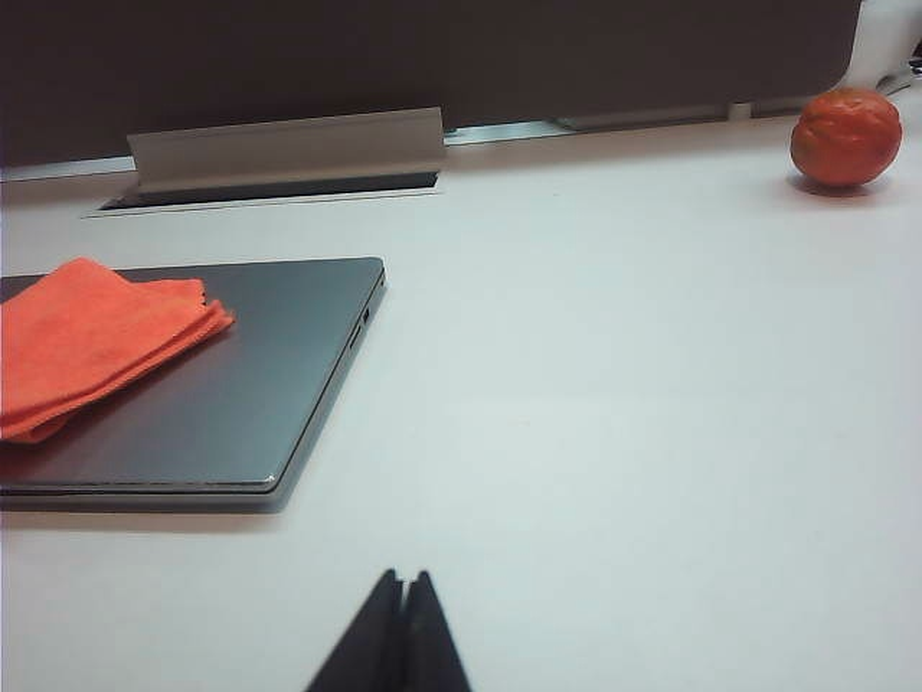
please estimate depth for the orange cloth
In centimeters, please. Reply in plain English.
The depth at the orange cloth is 40.0cm.
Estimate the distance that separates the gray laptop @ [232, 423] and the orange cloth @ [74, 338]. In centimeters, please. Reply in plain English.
The Euclidean distance from the gray laptop @ [232, 423] to the orange cloth @ [74, 338] measures 14.1cm.
